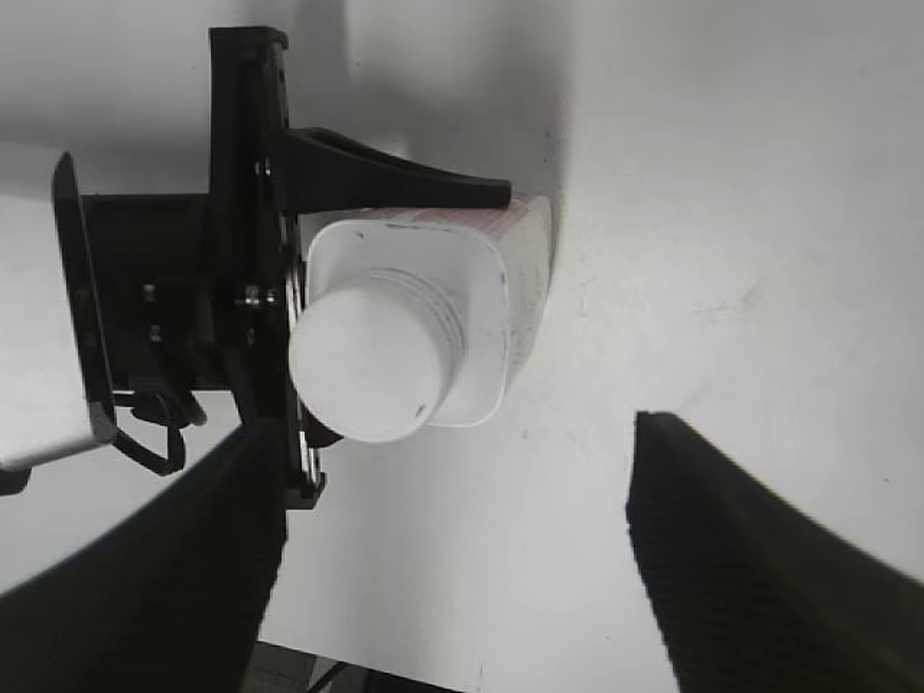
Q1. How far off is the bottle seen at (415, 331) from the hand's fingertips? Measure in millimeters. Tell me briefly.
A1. The Euclidean distance from the gripper fingertips to the bottle seen at (415, 331) is 46mm.

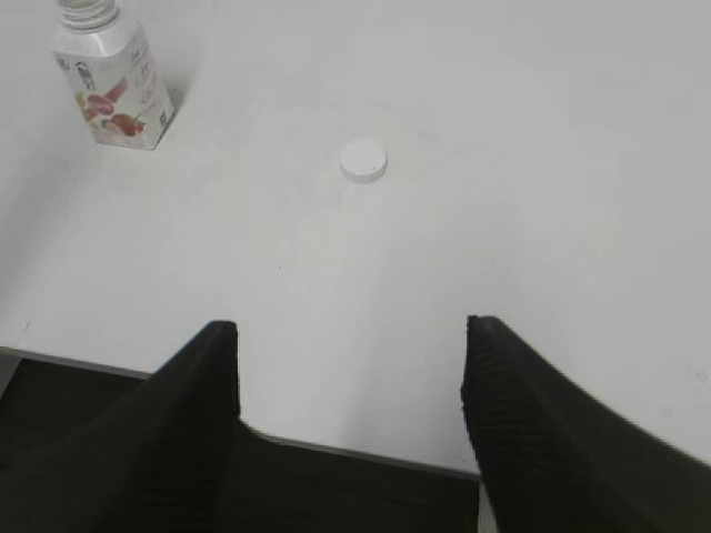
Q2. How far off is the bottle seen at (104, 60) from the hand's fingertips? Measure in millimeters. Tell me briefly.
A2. The Euclidean distance from the gripper fingertips to the bottle seen at (104, 60) is 294mm.

